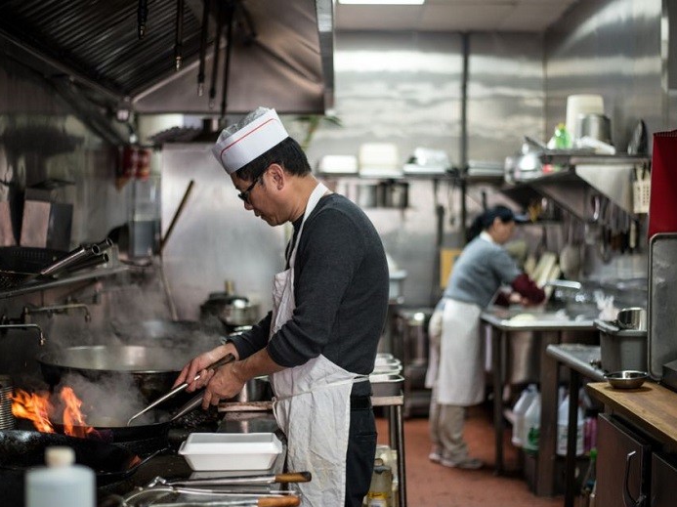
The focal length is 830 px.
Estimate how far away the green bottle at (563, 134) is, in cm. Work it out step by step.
Opposite edges: (560, 123), (564, 149)
True size ≈ 18.2 cm
Size in the image = √((564 - 560)² + (149 - 123)²) = 26 px
Distance = focal length · true size / size in the image = 830 · 18.2 / 26 = 581.0 cm
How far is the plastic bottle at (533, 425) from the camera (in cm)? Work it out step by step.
Opposite edges: (537, 394), (533, 450)
True size ≈ 36.3 cm
Size in the image = √((537 - 533)² + (450 - 394)²) = 56 px
Distance = focal length · true size / size in the image = 830 · 36.3 / 56 = 538.0 cm
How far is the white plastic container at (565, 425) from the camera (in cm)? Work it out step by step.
Opposite edges: (566, 395), (564, 456)
True size ≈ 37.0 cm
Size in the image = √((566 - 564)² + (456 - 395)²) = 61 px
Distance = focal length · true size / size in the image = 830 · 37.0 / 61 = 503.4 cm
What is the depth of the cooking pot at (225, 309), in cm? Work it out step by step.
Opposite edges: (201, 304), (258, 318)
True size ≈ 36.3 cm
Size in the image = √((258 - 201)² + (318 - 304)²) = 59 px
Distance = focal length · true size / size in the image = 830 · 36.3 / 59 = 510.7 cm
